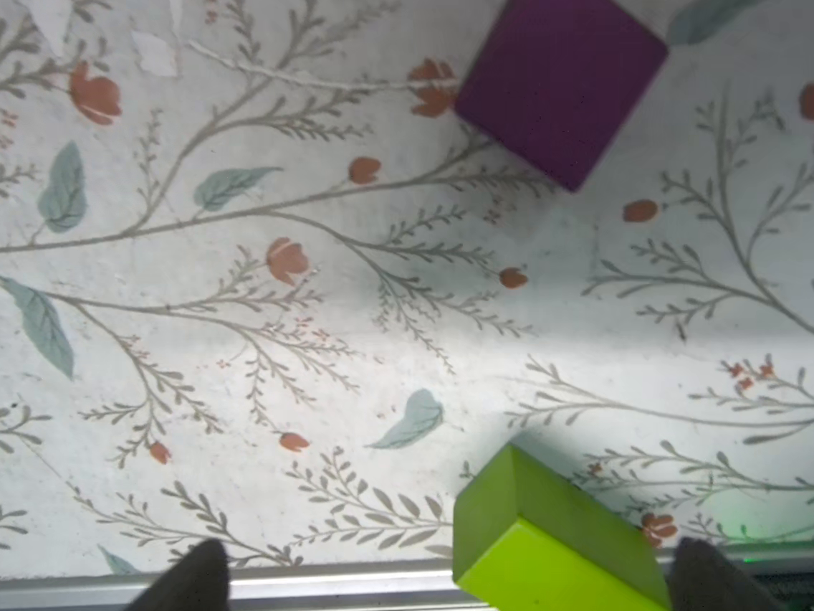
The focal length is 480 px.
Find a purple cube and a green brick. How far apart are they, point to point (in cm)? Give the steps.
Purple cube: pixel (560, 68), depth ~ 8.7 cm
Green brick: pixel (560, 564), depth ~ 13.3 cm
Gap across the image ~ 10.8 cm
Depth gap = 13.3 - 8.7 = 4.6 cm
Total distance = sqrt(gap across the image**2 + depth gap**2) = sqrt(10.8**2 + 4.6**2) = 11.7 cm
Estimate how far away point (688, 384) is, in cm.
14.5
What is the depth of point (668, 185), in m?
0.12
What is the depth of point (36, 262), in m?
0.13
